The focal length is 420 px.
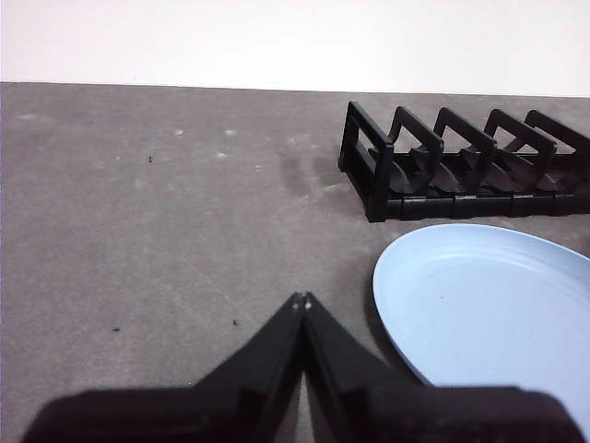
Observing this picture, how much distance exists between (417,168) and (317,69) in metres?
0.361

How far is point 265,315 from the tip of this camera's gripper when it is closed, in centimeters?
15.6

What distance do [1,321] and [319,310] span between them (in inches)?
9.35

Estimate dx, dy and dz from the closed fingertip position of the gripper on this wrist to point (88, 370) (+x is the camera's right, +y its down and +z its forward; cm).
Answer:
(-11.9, 5.6, 10.2)

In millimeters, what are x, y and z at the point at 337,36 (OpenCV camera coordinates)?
(60, -311, 703)

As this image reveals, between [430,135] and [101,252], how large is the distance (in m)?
0.299

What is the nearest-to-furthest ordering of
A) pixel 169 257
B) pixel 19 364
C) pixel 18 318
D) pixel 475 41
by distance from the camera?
pixel 19 364, pixel 18 318, pixel 169 257, pixel 475 41

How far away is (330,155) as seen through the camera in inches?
20.16

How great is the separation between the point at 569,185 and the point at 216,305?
37.5 centimetres

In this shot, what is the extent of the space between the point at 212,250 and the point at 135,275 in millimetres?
60

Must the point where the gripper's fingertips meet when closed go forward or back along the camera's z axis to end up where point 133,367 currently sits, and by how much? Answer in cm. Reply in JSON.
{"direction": "forward", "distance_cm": 10.6}

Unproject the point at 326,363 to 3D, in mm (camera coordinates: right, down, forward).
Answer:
(5, 29, 87)

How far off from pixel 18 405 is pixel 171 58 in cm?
57.3

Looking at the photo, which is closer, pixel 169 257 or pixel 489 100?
pixel 169 257

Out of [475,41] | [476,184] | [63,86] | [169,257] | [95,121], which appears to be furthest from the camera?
[475,41]

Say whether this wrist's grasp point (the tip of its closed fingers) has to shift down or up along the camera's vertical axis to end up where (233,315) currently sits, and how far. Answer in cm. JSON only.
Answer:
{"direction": "down", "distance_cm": 3.5}

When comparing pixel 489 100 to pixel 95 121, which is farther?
pixel 489 100

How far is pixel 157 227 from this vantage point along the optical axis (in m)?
0.352

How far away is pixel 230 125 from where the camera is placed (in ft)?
1.844

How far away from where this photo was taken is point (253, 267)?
1.057 ft

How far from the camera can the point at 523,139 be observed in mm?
435

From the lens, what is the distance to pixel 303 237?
361mm

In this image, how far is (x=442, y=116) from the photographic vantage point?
47.0cm

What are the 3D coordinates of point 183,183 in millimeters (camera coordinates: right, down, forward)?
(-118, -39, 418)

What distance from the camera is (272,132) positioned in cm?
55.5

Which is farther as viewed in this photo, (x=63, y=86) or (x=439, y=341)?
(x=63, y=86)

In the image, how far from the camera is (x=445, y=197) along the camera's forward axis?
40.3 cm
